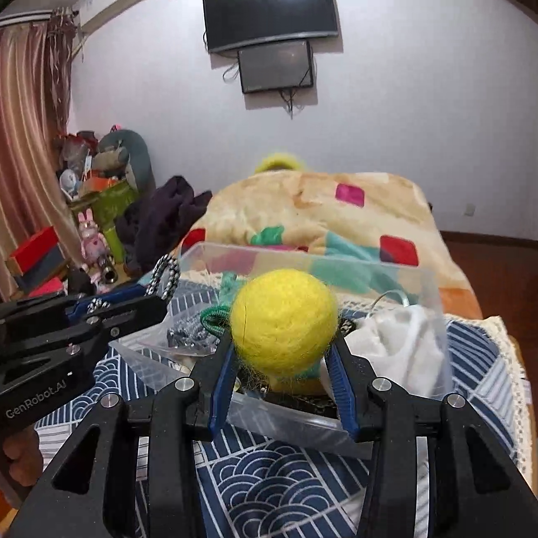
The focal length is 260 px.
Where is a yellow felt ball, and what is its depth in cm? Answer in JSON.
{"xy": [284, 317], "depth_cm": 9.8}
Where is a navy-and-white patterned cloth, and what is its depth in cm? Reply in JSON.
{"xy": [288, 488], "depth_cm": 13.4}
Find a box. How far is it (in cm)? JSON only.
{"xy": [371, 265], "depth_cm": 22.8}
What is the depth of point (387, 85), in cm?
101.4
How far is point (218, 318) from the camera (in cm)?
17.0
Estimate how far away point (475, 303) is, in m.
0.362
